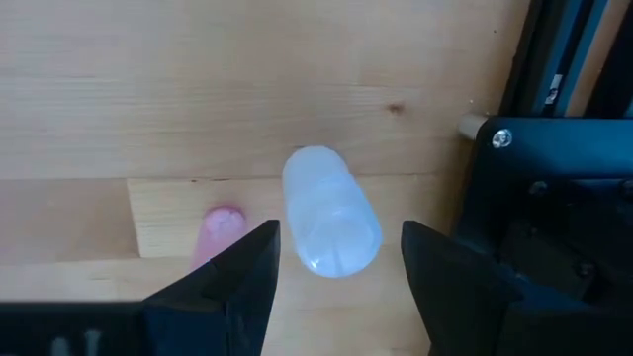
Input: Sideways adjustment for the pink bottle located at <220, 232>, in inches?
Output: 2.4 left
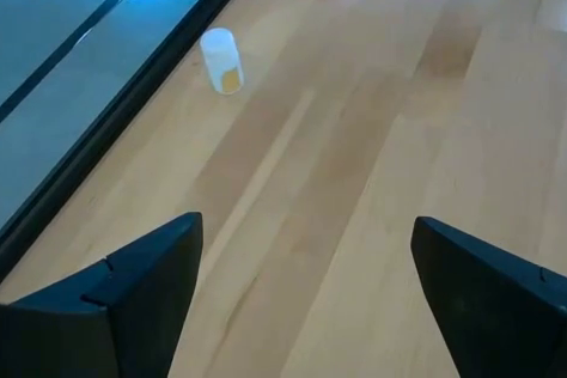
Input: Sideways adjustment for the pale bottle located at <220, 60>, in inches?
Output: 2.4 left
